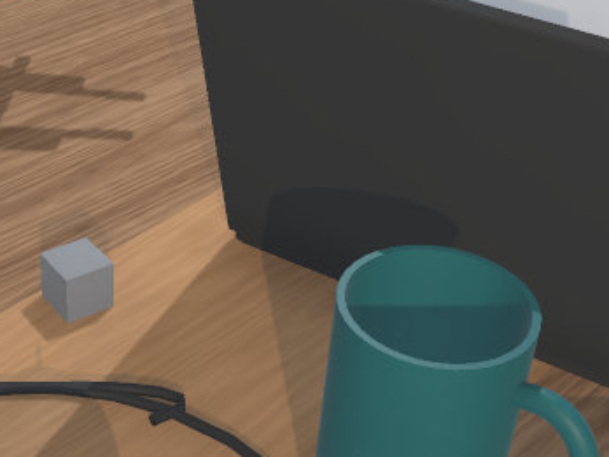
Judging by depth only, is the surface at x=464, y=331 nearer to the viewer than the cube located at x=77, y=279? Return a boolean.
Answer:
True
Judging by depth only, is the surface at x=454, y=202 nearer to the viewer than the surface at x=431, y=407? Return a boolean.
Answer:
False
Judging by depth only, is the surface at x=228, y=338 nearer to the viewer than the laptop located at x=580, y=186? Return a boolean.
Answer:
False
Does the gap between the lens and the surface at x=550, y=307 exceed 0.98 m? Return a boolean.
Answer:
False
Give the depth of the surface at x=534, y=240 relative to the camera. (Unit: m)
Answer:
0.551 m.
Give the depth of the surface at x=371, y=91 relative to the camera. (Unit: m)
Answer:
0.536 m.
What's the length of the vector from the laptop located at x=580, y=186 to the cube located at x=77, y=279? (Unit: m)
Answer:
0.234 m.
